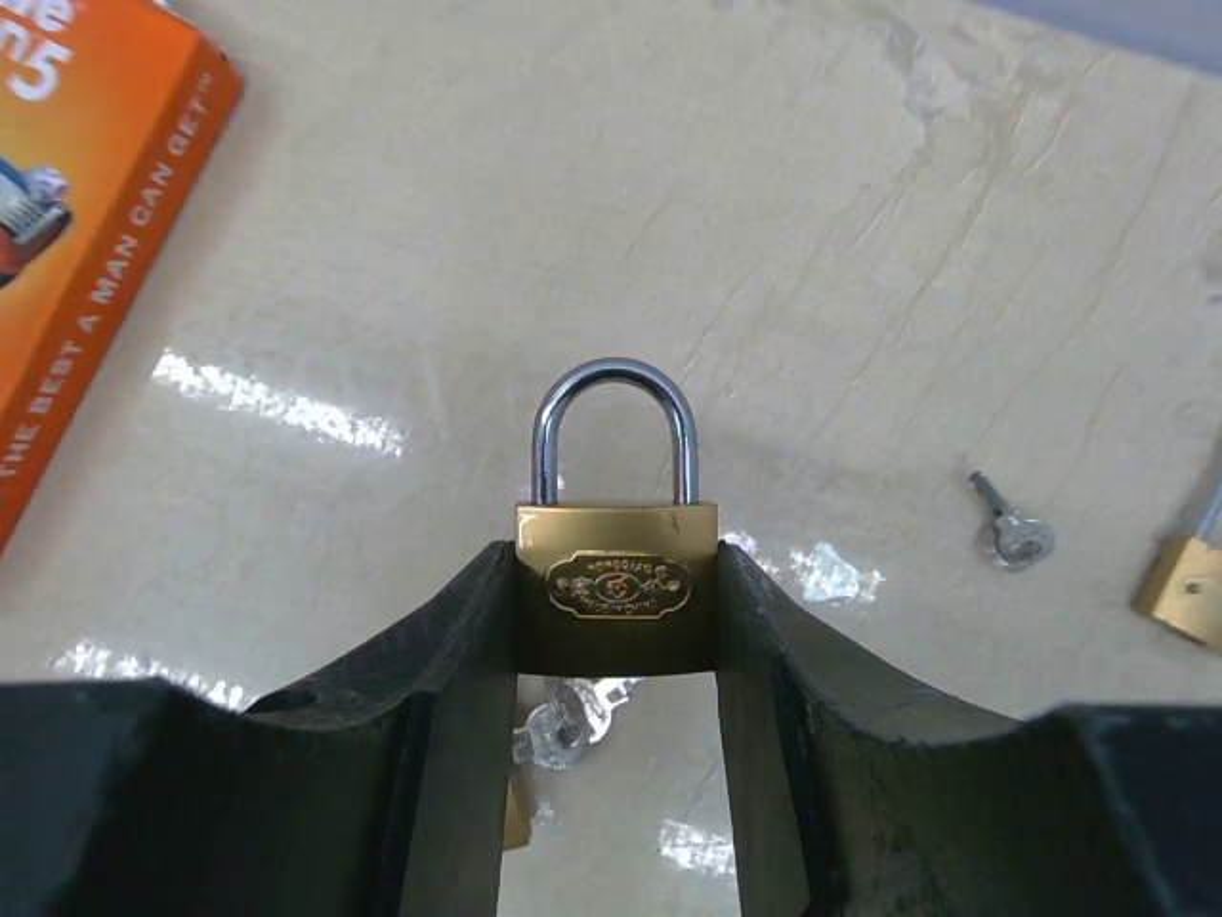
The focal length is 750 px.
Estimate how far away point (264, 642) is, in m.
0.216
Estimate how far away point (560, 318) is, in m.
0.220
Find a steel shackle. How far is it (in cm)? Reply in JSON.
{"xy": [604, 371], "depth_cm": 14.7}
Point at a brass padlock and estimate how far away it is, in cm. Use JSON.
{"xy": [617, 577], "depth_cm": 12.6}
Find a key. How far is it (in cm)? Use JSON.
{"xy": [1020, 543], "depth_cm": 21.9}
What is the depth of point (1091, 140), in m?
0.225
